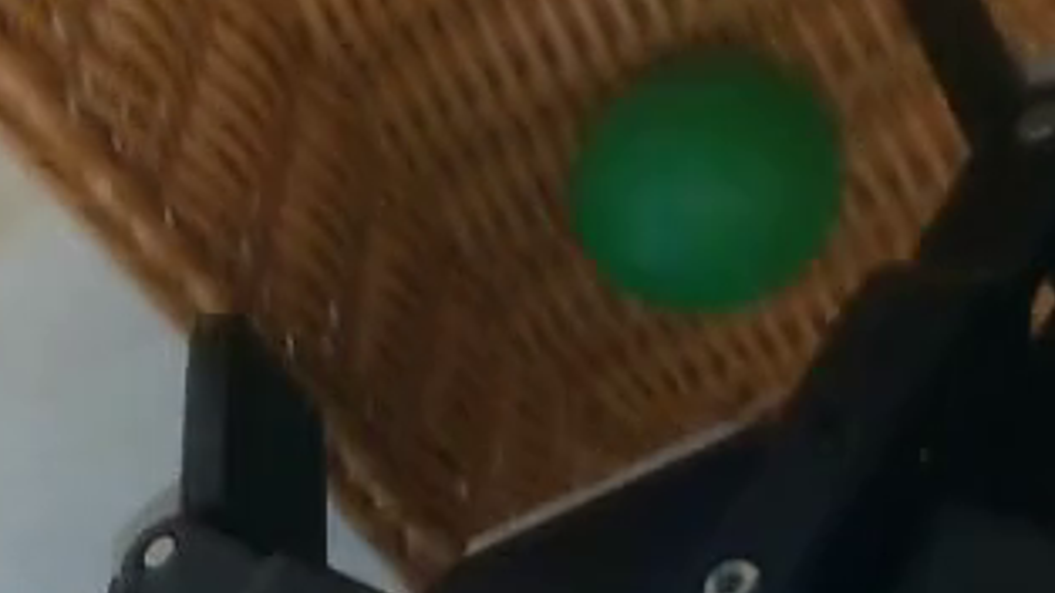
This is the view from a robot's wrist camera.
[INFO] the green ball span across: 1.6 in
